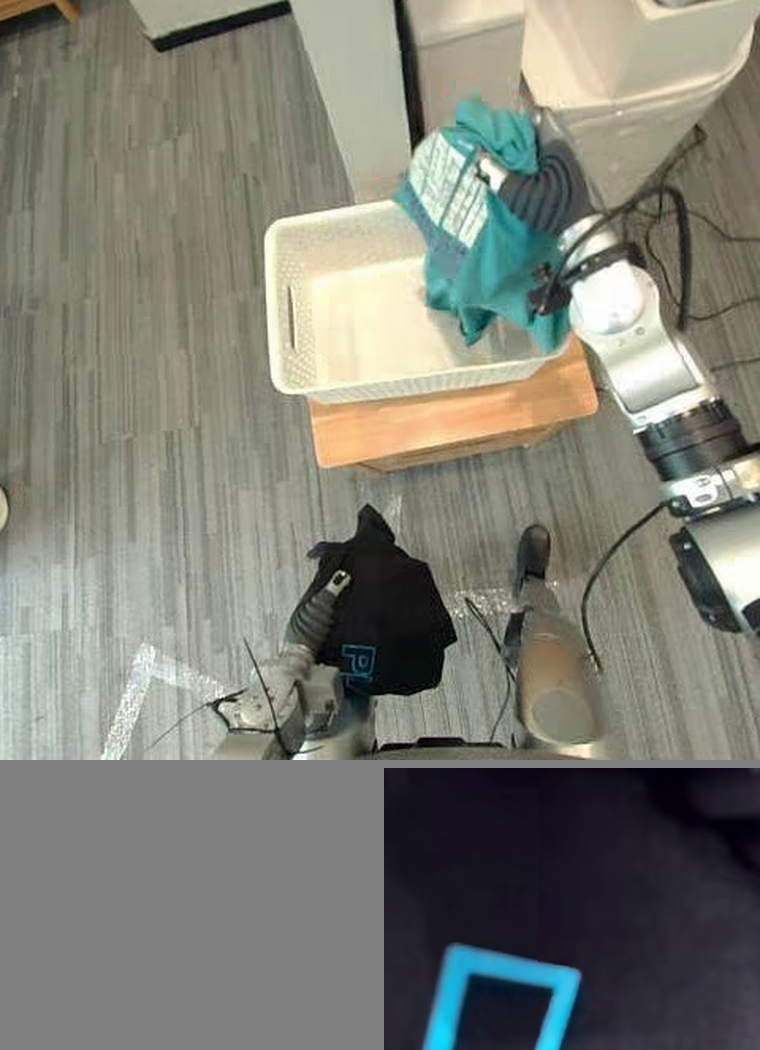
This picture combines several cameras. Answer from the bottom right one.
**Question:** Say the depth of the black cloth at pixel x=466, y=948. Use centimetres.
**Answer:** The black cloth at pixel x=466, y=948 sits about 5.8 centimetres away.

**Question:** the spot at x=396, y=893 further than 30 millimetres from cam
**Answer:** yes

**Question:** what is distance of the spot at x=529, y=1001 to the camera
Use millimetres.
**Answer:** 61 millimetres, roughly.

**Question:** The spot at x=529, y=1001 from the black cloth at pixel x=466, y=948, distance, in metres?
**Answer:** Around 0.012 metres.

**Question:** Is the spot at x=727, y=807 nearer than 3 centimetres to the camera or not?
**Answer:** no

